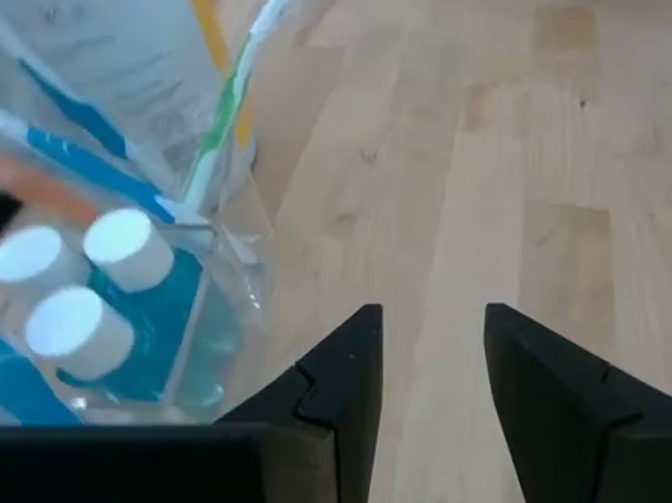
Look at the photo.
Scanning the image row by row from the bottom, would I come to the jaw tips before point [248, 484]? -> no
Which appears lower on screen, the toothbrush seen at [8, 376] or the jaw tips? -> the toothbrush seen at [8, 376]
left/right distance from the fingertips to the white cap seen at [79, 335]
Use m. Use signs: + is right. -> -0.10
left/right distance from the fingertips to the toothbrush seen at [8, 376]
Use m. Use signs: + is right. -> -0.11
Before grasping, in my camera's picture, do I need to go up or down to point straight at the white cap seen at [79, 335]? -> down
